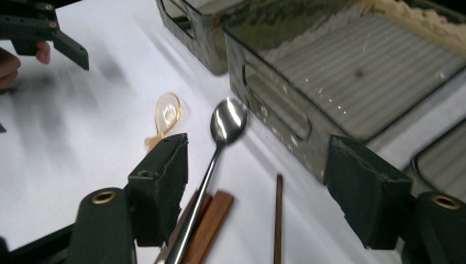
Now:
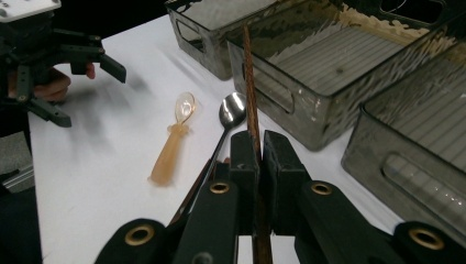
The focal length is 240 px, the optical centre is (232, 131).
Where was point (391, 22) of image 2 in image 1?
[425, 12]
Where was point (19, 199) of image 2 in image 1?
out of view
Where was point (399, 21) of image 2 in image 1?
[435, 12]
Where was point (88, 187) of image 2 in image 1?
[42, 217]
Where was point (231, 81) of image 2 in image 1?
[226, 79]
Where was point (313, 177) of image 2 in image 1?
[325, 223]
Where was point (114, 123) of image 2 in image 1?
[80, 126]
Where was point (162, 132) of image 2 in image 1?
[138, 144]
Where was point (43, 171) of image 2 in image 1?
out of view
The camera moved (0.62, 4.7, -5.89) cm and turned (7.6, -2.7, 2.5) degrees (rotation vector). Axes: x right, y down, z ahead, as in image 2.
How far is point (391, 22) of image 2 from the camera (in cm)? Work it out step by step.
Same point in image 1: (425, 12)
Lens distortion: small
Corrected for the turn = (425, 12) rotated by (-7.6, 2.7, -2.5) degrees = (428, 38)
Disparity in x = 428 - 391 = 37 px
Pixels from centre = 428 - 232 = 196 px
Depth = (focal length × move right - pixels from centre × move ahead) / disparity = (240 × 0.62 - 196 × (-5.89)) / 37 = (148.8 - (-1154.44)) / 37 = 1303.24 / 37 = 35.2 cm
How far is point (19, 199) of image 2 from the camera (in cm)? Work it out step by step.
Same point in image 1: out of view, so can't triangulate
Estimated depth ≈ 35.6 cm
